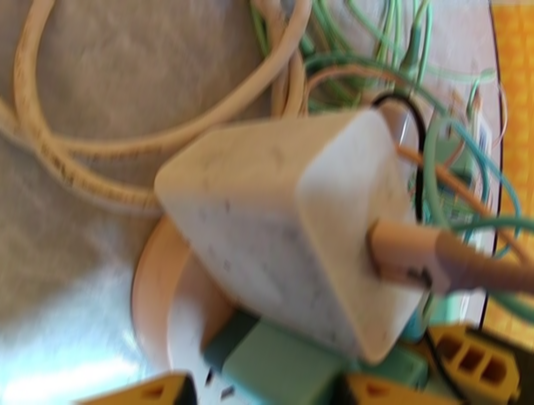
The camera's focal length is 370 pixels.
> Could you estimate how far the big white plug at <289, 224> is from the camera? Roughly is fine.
Close to 6 cm.
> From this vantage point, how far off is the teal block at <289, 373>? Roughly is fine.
9 cm from the camera.
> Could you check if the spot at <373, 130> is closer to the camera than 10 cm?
yes
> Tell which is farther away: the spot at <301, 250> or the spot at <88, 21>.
The more distant is the spot at <88, 21>.
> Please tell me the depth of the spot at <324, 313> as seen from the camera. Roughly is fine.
Its depth is about 7 cm.
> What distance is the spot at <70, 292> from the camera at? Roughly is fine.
About 11 cm.
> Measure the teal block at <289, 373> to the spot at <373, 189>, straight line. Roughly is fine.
Somewhere around 5 cm.
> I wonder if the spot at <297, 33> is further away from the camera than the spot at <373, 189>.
yes
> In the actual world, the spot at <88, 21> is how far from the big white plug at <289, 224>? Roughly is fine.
About 10 cm.
